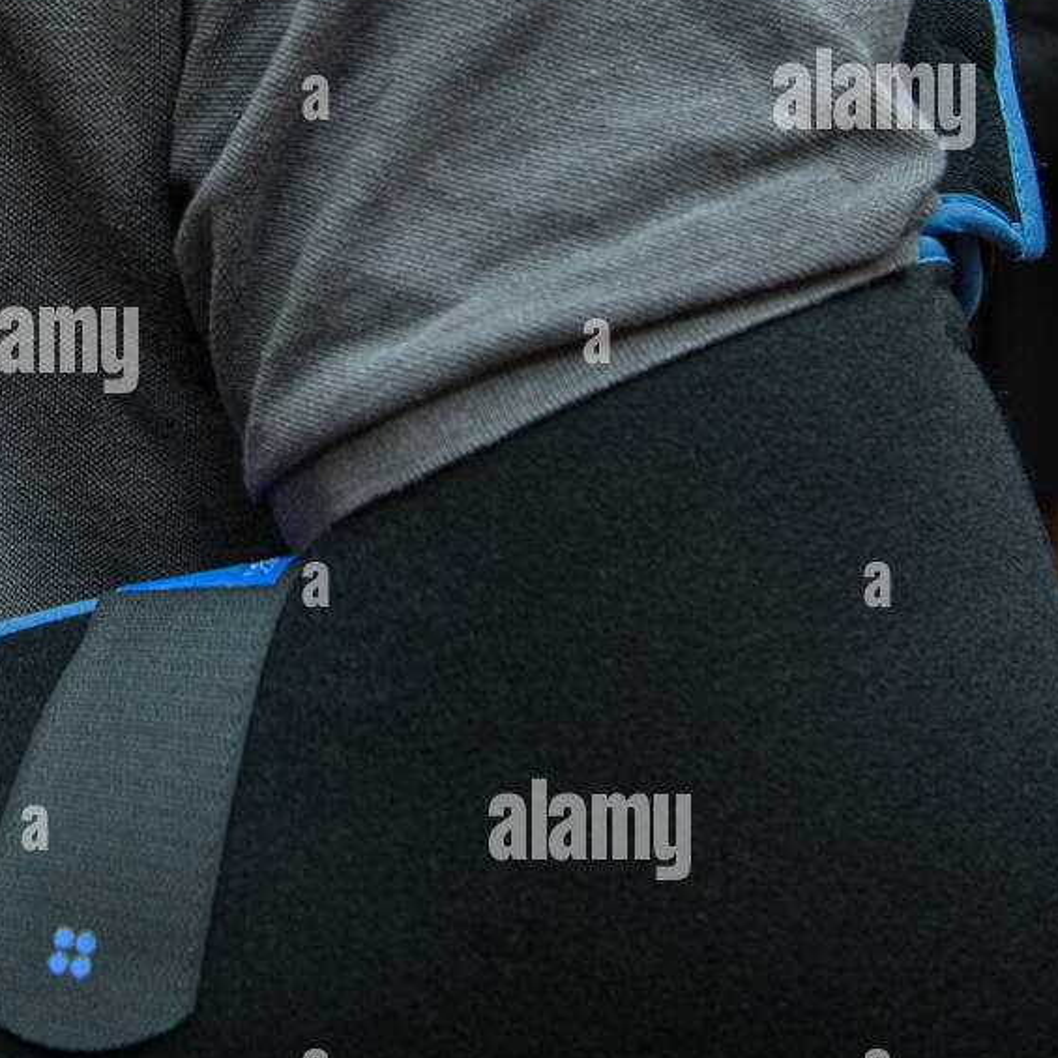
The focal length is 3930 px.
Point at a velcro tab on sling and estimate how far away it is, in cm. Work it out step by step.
Position in the image: (120, 819)
Edges: (44, 1042), (208, 575)
Size in the image = √((208 − 44)² + (1042 − 575)²) = 495 px
Physical size ≈ 11.0 cm
Distance = focal length × physical size / size in the image = 3930 × 11.0 / 495 = 87.3 cm
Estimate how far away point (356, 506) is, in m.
0.868
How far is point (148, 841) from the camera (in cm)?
86.8
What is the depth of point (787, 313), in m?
0.849
